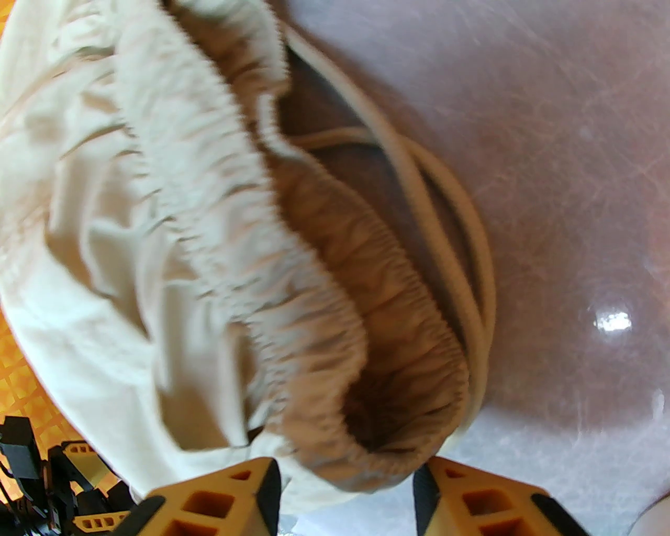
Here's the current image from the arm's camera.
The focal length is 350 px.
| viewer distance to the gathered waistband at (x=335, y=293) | 8.6 cm. |
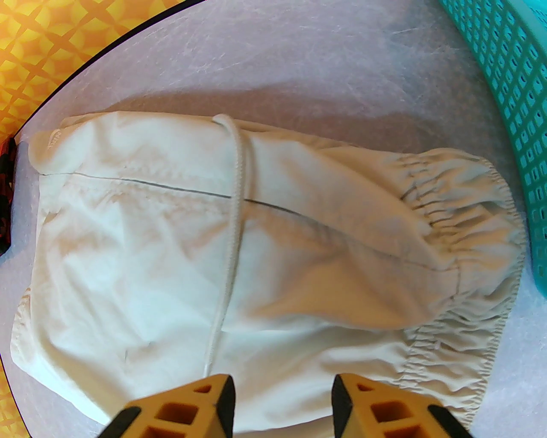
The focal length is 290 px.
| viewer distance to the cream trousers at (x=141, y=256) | 16.5 cm. |
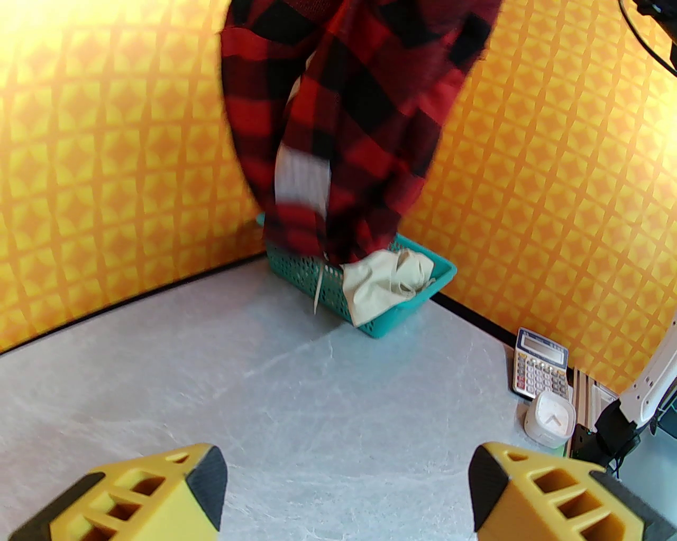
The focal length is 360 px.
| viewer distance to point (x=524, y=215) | 65.7 cm. |
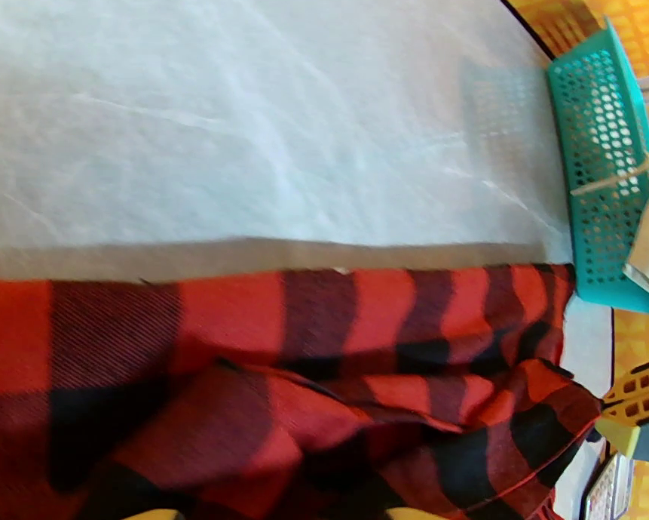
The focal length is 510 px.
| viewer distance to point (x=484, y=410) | 25.3 cm. |
